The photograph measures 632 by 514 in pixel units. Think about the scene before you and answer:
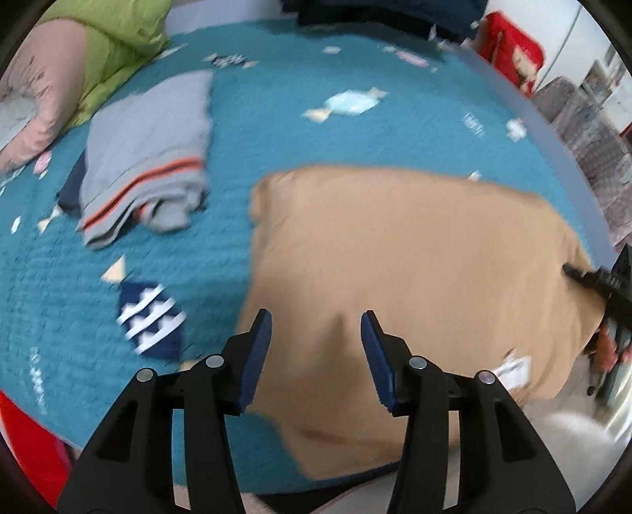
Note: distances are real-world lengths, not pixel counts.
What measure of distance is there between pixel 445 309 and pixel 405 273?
0.155 feet

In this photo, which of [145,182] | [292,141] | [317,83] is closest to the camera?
[145,182]

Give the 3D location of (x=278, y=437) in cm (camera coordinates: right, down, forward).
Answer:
(-3.2, 15.3, 15.9)

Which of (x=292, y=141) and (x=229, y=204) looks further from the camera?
(x=292, y=141)

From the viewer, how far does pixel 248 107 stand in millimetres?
315

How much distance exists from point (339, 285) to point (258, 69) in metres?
0.461

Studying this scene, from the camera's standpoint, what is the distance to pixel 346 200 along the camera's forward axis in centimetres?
20.9

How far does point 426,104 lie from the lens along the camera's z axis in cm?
37.9

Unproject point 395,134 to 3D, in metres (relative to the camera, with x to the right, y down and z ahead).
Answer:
(0.119, -0.181, 0.319)

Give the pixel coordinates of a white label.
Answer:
[513,368]

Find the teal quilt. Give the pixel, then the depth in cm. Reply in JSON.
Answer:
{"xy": [256, 131], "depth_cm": 29.2}

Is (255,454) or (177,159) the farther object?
(177,159)

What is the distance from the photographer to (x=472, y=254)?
0.200 meters

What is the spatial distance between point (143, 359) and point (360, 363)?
0.195 m

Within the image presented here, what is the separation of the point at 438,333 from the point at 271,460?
0.584ft

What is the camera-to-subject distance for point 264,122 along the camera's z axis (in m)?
0.300

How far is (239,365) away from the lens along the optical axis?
0.246 ft

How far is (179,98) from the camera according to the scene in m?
0.240

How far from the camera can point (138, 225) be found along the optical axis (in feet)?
0.727
